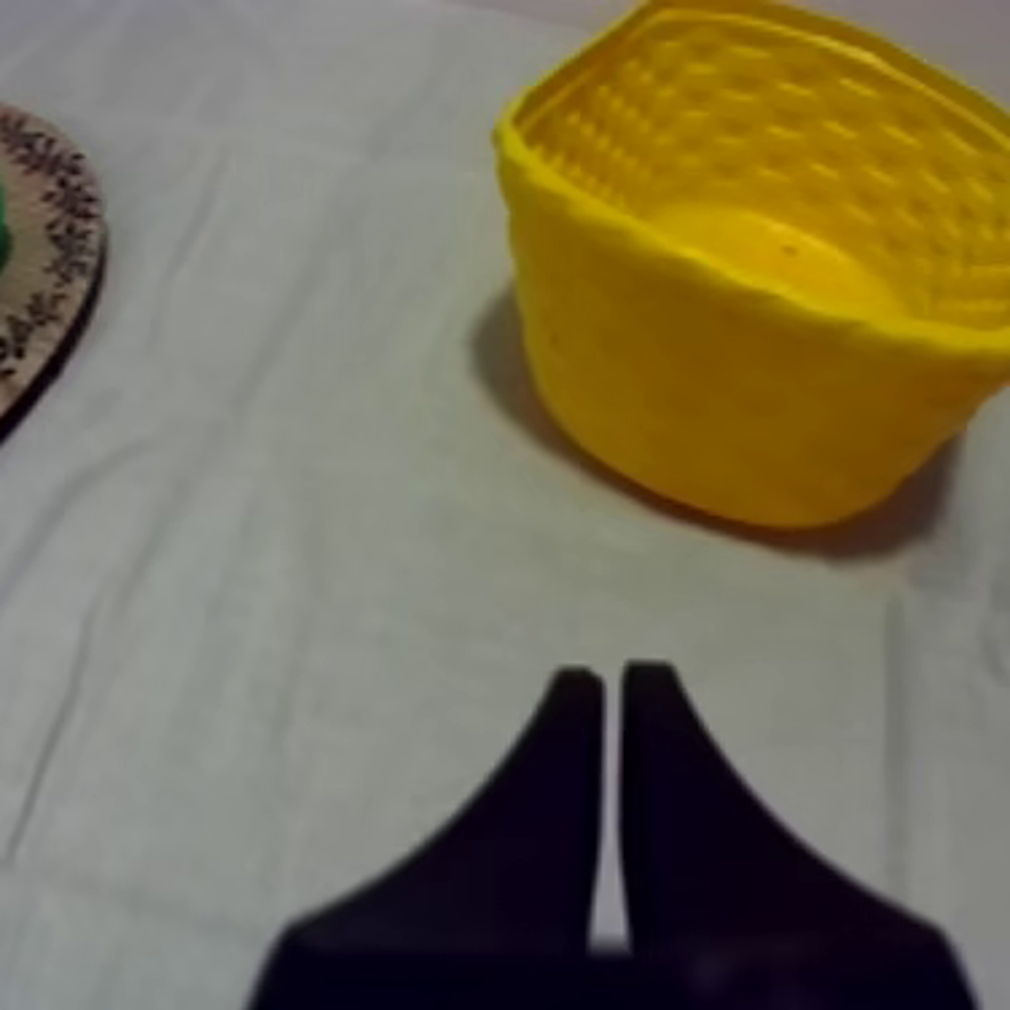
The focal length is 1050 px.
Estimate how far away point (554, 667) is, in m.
0.30
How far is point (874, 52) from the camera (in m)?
0.42
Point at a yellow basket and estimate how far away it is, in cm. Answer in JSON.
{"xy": [783, 197], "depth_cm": 47.1}
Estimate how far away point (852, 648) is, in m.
0.34
